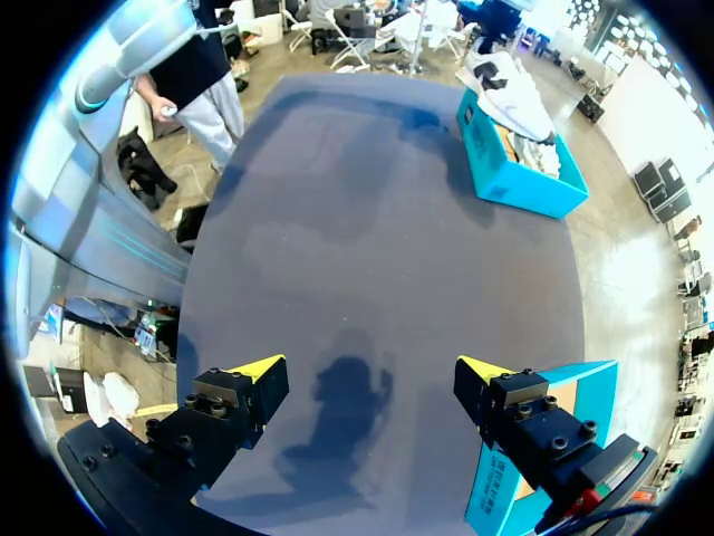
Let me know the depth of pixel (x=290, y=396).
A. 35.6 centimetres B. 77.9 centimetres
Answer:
A. 35.6 centimetres
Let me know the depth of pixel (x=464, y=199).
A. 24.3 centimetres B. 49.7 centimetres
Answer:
B. 49.7 centimetres
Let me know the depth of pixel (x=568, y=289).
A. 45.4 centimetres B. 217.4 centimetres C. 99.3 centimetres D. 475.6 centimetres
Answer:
A. 45.4 centimetres
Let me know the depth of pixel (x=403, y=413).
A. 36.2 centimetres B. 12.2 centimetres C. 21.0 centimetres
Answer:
A. 36.2 centimetres
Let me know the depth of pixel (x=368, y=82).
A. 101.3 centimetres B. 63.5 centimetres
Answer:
B. 63.5 centimetres
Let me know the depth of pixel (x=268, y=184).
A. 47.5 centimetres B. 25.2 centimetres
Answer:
A. 47.5 centimetres
